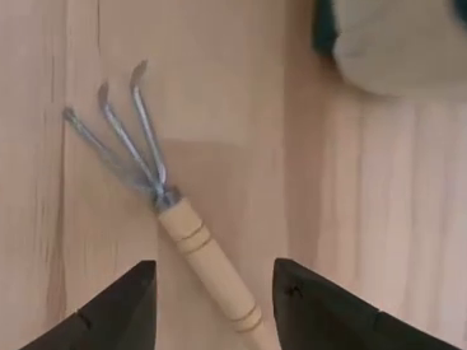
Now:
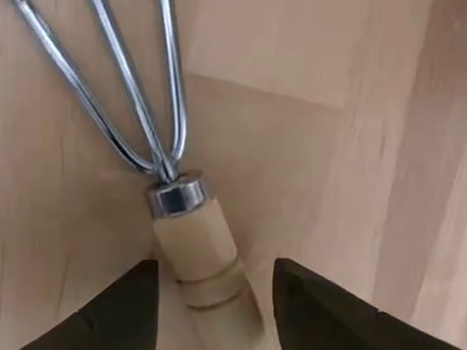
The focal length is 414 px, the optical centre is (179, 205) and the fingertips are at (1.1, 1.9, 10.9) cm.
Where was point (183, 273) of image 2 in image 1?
[175, 237]
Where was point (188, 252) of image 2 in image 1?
[176, 227]
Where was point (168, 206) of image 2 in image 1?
[163, 205]
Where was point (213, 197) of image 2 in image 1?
[184, 197]
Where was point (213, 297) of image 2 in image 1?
[191, 247]
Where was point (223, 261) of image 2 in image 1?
[193, 230]
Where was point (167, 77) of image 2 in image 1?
[150, 146]
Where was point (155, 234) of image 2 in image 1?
[158, 222]
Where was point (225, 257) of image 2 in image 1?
[196, 225]
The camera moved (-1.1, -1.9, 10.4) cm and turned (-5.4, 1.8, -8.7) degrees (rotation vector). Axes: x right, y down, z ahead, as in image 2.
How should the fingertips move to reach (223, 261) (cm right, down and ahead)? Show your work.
In image 1: (193, 230)
Lens distortion: small
Corrected for the turn = (193, 230) rotated by (5.4, -1.8, 8.7) degrees = (179, 192)
Shift in y = 192 − 261 = -69 px
Pixels from centre = 192 − 205 = -13 px
Depth = (focal length × move down − pixels from centre × move ahead) / shift = (414 × (-1.9) − (-13) × 10.4) / (-69) = (-786.6 − (-135.2)) / (-69) = -651.4 / (-69) = 9.4 cm
Right of the camera = (x − centre x) × depth / focal length = (223 − 179) × 9.4 / 414 = 1.0 cm
Down from the camera = (y − centre y) × depth / focal length = (261 − 205) × 9.4 / 414 = 1.3 cm
From the fingertips = (right, down, depth) − fingertips = (1.0, 1.3, 9.4) − (1.1, 1.9, 10.9) = (-0.1, -0.6, -1.5) cm
Between the fingers? maybe
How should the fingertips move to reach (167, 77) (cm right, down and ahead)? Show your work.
In image 1: (150, 146)
Lens distortion: small, but the point shifts too little to triangulate reliably
Depth ≈ 10.1 cm
Right of the camera = (x − centre x) × depth / focal length = (167 − 179) × 10.1 / 414 = -0.3 cm
Down from the camera = (y − centre y) × depth / focal length = (77 − 205) × 10.1 / 414 = -3.1 cm
From the fingertips = (right, down, depth) − fingertips = (-0.3, -3.1, 10.1) − (1.1, 1.9, 10.9) = (-1.4, -5.0, -0.8) cm
Between the fingers? no
